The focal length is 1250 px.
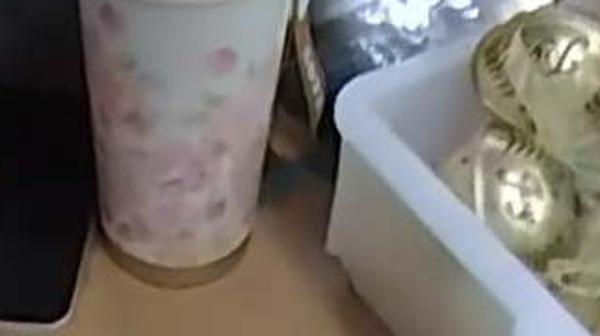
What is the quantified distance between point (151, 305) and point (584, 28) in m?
0.208

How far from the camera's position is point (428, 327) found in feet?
1.582

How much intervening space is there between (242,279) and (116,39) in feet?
0.483

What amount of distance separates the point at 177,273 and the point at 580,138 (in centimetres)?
17.7

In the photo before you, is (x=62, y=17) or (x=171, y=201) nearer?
(x=171, y=201)

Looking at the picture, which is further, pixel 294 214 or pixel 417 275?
pixel 294 214

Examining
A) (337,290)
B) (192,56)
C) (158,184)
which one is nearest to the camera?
(192,56)

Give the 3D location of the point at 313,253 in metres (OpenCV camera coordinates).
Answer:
(0.006, 0.037, 0.548)

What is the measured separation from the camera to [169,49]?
436 millimetres

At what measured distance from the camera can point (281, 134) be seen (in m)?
0.541

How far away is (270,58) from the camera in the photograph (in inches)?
18.25

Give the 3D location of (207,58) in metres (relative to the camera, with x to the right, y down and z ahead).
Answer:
(-0.033, -0.039, 0.445)

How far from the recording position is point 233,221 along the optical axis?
0.514 meters

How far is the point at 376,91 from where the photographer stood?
19.29 inches

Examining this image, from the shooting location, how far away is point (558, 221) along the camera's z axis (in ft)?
1.503

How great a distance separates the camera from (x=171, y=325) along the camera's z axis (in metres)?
0.522

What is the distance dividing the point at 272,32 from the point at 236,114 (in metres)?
0.038

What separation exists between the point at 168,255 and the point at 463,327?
13.4 centimetres

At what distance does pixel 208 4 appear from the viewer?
1.393 ft

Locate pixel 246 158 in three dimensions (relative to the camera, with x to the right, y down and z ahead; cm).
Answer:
(-2.1, -0.4, 49.3)

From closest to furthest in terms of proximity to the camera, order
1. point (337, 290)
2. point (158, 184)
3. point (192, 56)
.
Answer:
point (192, 56)
point (158, 184)
point (337, 290)

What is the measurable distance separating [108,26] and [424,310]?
0.534 ft
